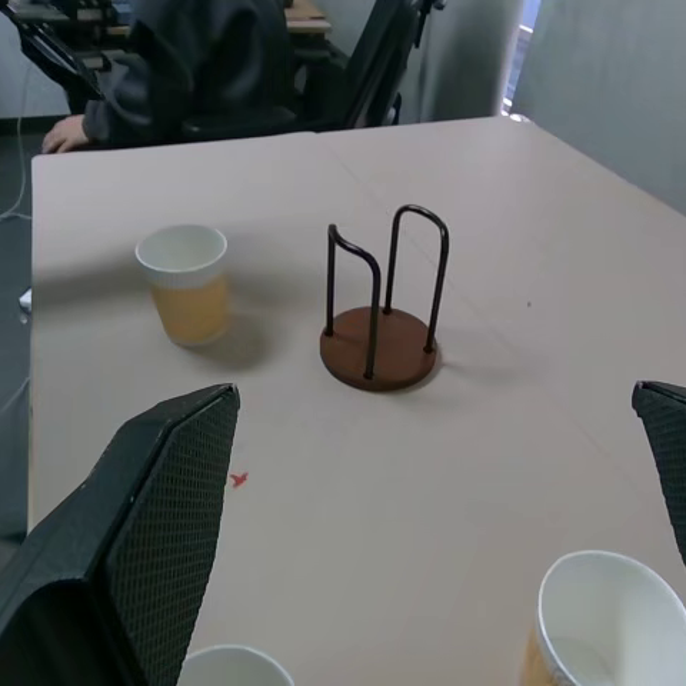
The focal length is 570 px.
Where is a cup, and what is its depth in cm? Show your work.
Location: (180, 257)
Edge pixels: (181, 226), (181, 345)
Apparent span = 345 - 226 = 119 px
True span ≈ 10.1 cm
Distance from the camera = focal length × true span / apparent span = 570 × 10.1 / 119 = 48.4 cm
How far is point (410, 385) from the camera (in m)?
0.459
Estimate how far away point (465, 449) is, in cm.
41.3
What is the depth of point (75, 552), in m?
0.058
